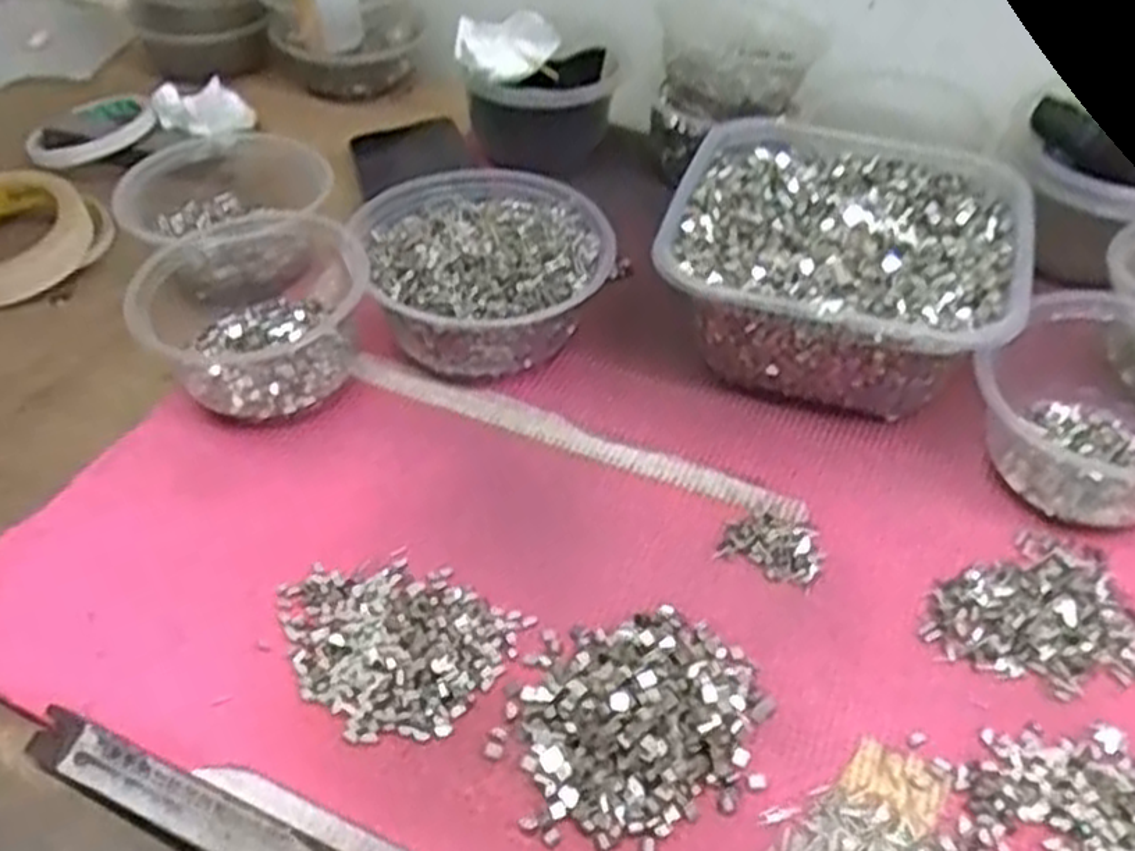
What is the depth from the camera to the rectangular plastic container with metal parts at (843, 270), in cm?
56.5
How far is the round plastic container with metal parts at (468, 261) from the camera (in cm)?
56.8
